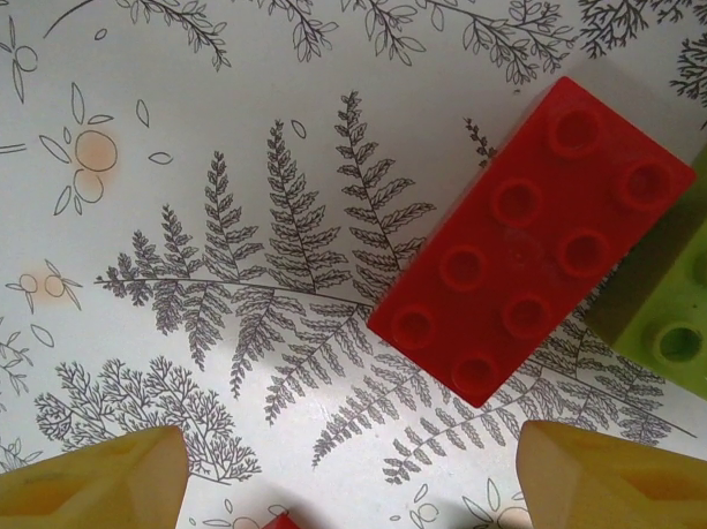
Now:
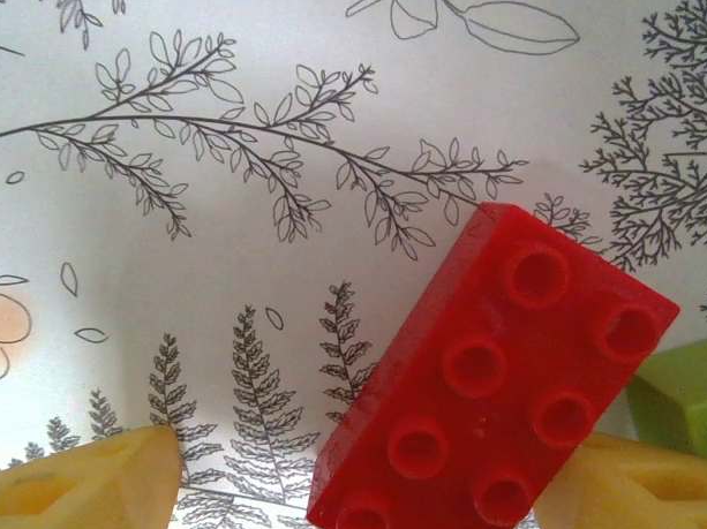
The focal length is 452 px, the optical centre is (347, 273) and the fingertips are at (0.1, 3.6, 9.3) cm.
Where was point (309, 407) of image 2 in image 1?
[330, 205]
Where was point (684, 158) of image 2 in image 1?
out of view
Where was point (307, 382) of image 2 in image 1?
[327, 182]
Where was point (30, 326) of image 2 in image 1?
[116, 156]
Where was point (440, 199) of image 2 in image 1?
[426, 9]
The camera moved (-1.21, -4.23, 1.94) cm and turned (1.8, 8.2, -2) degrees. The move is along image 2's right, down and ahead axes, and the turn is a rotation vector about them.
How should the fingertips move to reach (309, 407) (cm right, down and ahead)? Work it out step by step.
Same point in image 1: (330, 205)
Lens distortion: small
Without the rotation = (330, 205) rotated by (-1.8, -8.2, 2) degrees = (267, 217)
Shift in y = 217 - 407 = -190 px
Pixels from centre = 217 - 273 = -56 px
Depth = (focal length * move down - pixels from centre * move ahead) / shift = (452 * (-4.23) - (-56) * 1.94) / (-190) = (-1911.96 - (-108.64)) / (-190) = -1803.32 / (-190) = 9.5 cm
Right of the camera = (x - centre x) * depth / focal length = (309 - 347) * 9.5 / 452 = -0.8 cm
Down from the camera = (y - centre y) * depth / focal length = (407 - 273) * 9.5 / 452 = 2.8 cm
Offset = (right, down, depth) - fingertips = (-0.8, 2.8, 9.5) - (0.1, 3.6, 9.3) = (-0.9, -0.8, 0.2) cm
Between the fingers? yes
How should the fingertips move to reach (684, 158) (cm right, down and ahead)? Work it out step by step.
Same point in image 1: out of view, so can't triangulate
Depth by eye ≈ 8.2 cm
Right of the camera = (x - centre x) * depth / focal length = (684 - 347) * 8.2 / 452 = 6.1 cm
Down from the camera = (y - centre y) * depth / focal length = (158 - 273) * 8.2 / 452 = -2.1 cm
Offset = (right, down, depth) - fingertips = (6.1, -2.1, 8.2) - (0.1, 3.6, 9.3) = (6.0, -5.7, -1.1) cm
Between the fingers? no
